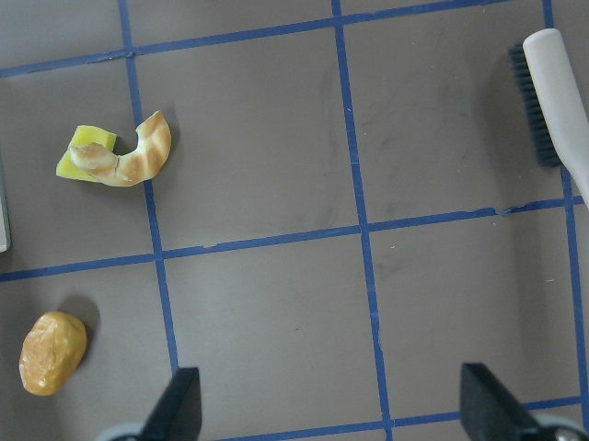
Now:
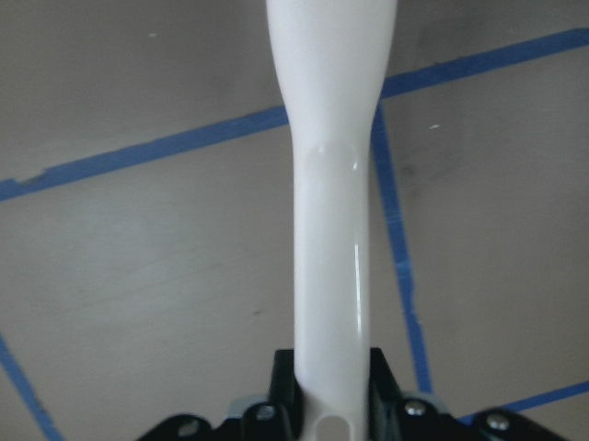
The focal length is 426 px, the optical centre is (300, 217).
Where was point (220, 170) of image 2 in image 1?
[292, 254]
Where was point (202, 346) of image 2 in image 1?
[267, 344]
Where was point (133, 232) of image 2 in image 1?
[248, 278]
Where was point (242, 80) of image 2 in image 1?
[308, 217]
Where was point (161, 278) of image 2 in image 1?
[255, 303]
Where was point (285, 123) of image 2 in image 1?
[324, 237]
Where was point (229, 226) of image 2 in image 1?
[292, 281]
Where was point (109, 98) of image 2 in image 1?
[252, 218]
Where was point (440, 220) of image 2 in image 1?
[395, 293]
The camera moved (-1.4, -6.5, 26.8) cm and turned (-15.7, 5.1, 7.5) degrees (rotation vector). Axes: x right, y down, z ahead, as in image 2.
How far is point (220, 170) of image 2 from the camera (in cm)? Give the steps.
Same point in image 1: (292, 254)
Lens distortion: small
Corrected for the turn = (292, 254) rotated by (15.7, -5.1, -7.5) degrees = (251, 140)
Disparity in x = 251 − 220 = 31 px
Pixels from centre = 251 − 300 = -49 px
Depth = (focal length × move right − pixels from centre × move ahead) / disparity = (426 × (-1.4) − (-49) × 26.8) / 31 = (-596.4 − (-1313.2)) / 31 = 716.8 / 31 = 23.1 cm
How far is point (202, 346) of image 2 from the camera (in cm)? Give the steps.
Same point in image 1: (267, 344)
Lens distortion: small
Corrected for the turn = (267, 344) rotated by (15.7, -5.1, -7.5) degrees = (240, 230)
Disparity in y = 230 − 346 = -116 px
Pixels from centre = 230 − 217 = 13 px
Depth = (focal length × move down − pixels from centre × move ahead) / disparity = (426 × (-6.5) − 13 × 26.8) / (-116) = (-2769 − 348.4) / (-116) = -3117.4 / (-116) = 26.9 cm
